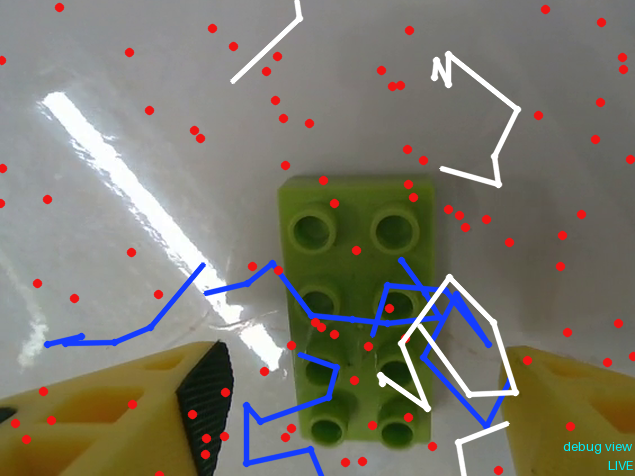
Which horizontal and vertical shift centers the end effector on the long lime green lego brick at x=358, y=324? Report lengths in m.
left: 0.001 m; up: 0.006 m
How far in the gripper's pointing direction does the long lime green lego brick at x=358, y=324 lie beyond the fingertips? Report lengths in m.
0.005 m
